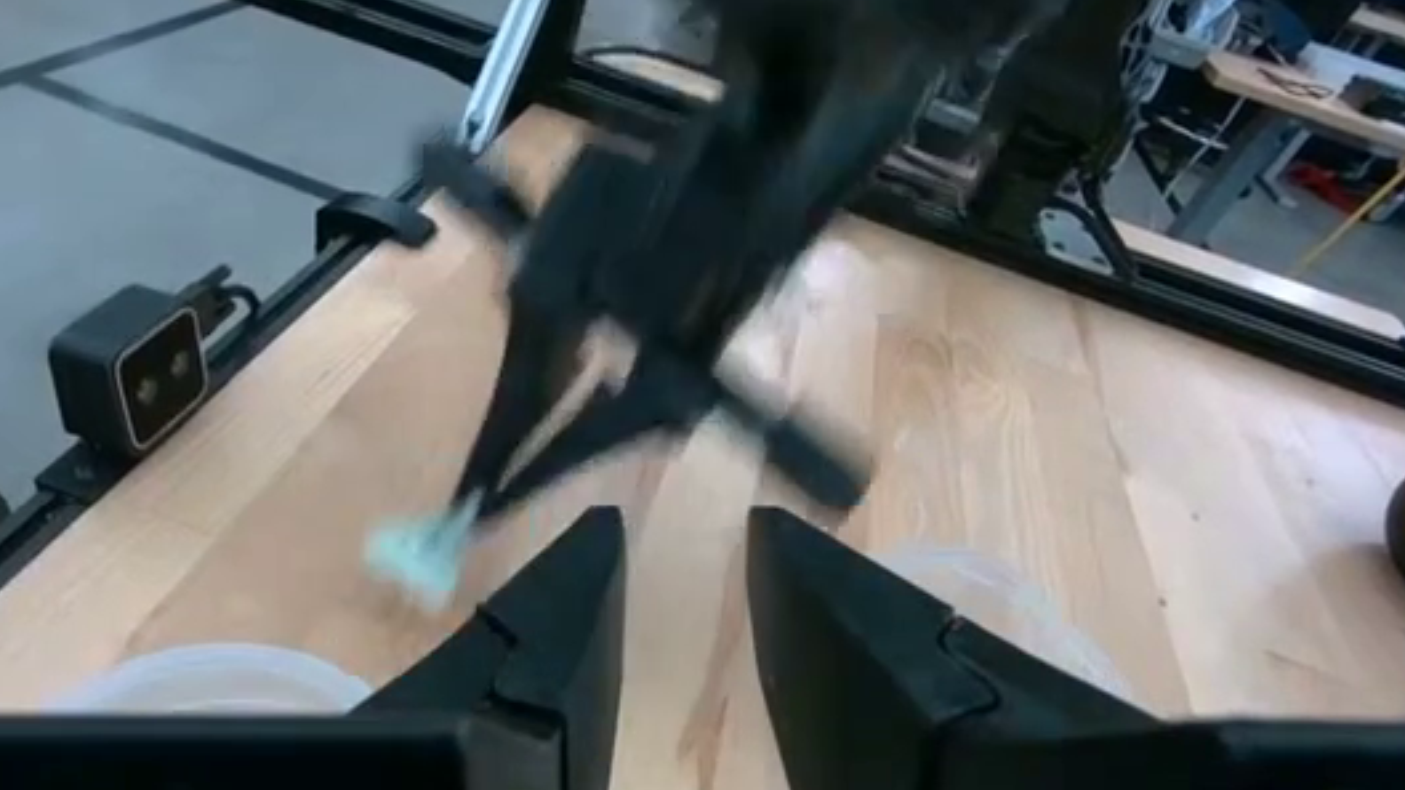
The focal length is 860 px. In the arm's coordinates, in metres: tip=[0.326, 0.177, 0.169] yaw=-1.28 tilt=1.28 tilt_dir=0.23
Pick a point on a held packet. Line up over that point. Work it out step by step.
Held packet: pixel (419, 551)
Spot straight below the gripper: below the picture
Gap right in the picture ≈ -0.043 m
Gap up in the picture ≈ 0.116 m
Picture right, in the arm's axes = (cos(yaw), sin(yaw)) = (cos(-1.28), sin(-1.28)) = (0.287, -0.958)
Picture up, in the arm's axes = (-sin(yaw), cos(yaw)) = (0.958, 0.287)
Move = gap right × picture right + gap up × picture up = -0.043 × (0.287, -0.958) + 0.116 × (0.958, 0.287) = (0.099, 0.074) m
Target = tip + move = (0.326, 0.177) + (0.099, 0.074) = (0.425, 0.251) m
Length of the move = √(0.099² + 0.074²) = 0.124 m
Lined up already (within 0.02 m)? 0.124 ≥ 0.02, so no
